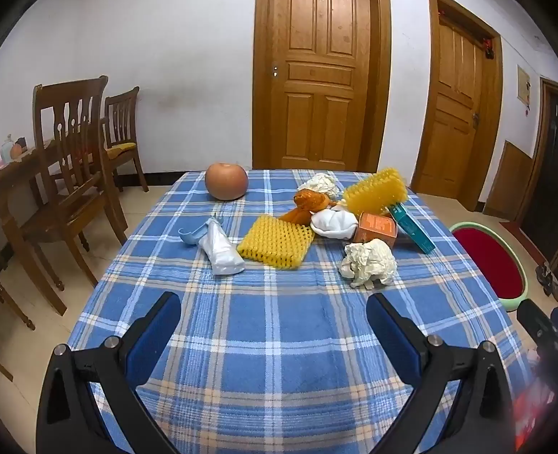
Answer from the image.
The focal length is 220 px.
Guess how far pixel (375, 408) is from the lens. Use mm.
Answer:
117
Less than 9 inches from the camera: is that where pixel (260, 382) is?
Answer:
yep
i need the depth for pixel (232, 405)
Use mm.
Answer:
123
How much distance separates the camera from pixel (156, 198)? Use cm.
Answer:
158.3
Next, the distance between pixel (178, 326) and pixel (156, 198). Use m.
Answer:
1.698
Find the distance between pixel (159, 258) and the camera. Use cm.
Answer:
25.3
